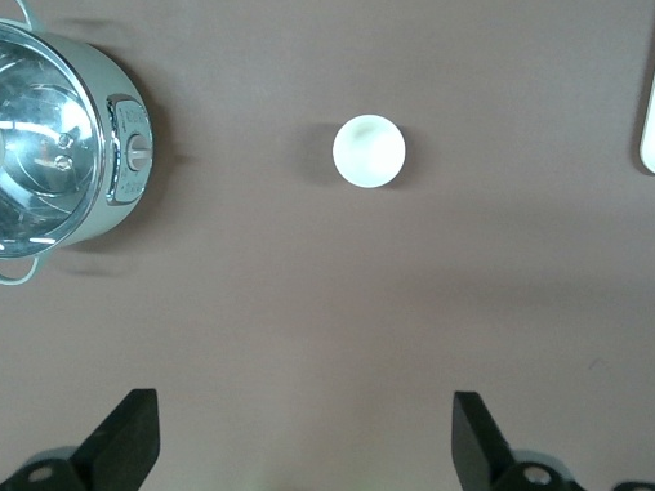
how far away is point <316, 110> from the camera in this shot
Roughly 607 millimeters from the viewpoint.

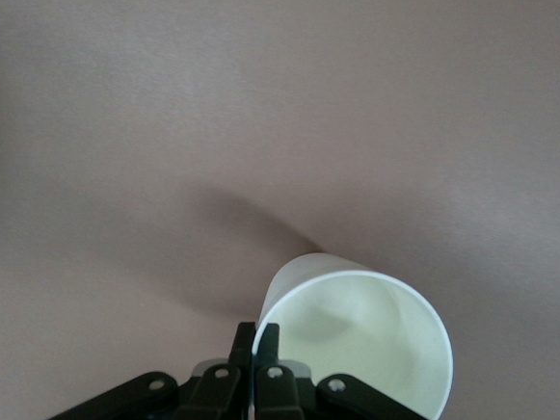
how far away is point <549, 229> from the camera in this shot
Roughly 229 millimeters from the viewpoint.

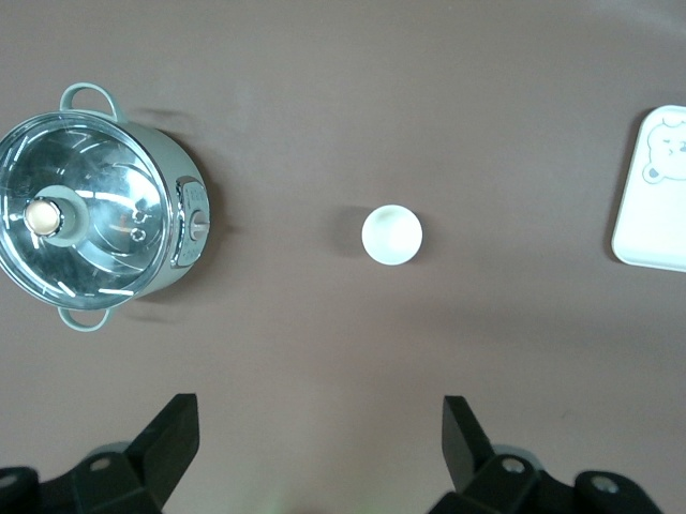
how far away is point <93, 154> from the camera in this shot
Roughly 527 millimeters from the viewpoint.

